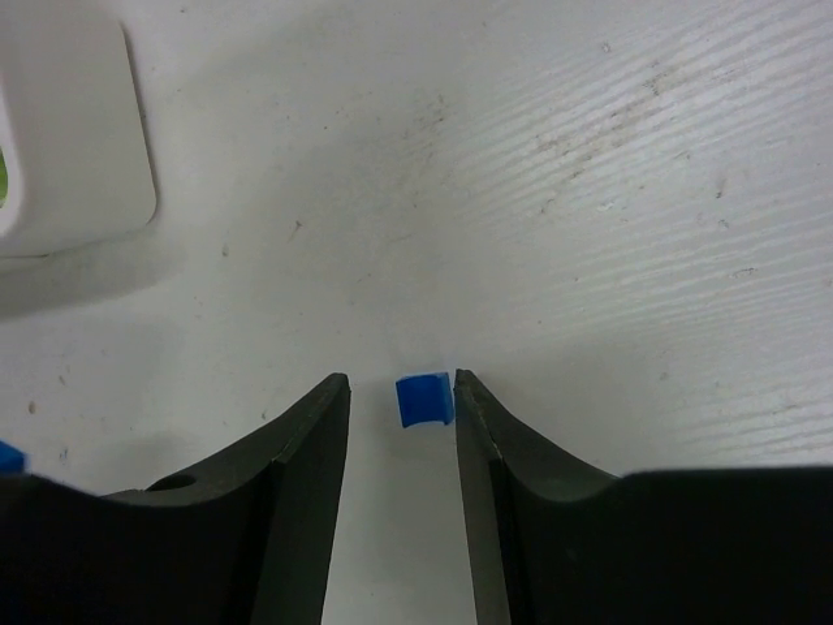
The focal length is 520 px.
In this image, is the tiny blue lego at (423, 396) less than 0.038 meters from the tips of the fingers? yes
